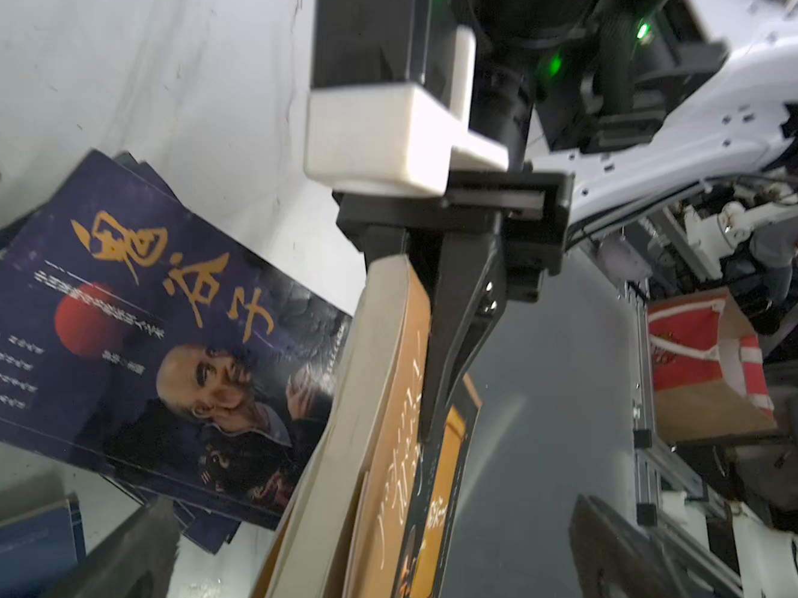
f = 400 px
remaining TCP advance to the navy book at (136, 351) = 124 millimeters.
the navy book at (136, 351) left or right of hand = Left.
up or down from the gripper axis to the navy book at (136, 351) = Down.
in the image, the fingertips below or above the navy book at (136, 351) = Below.
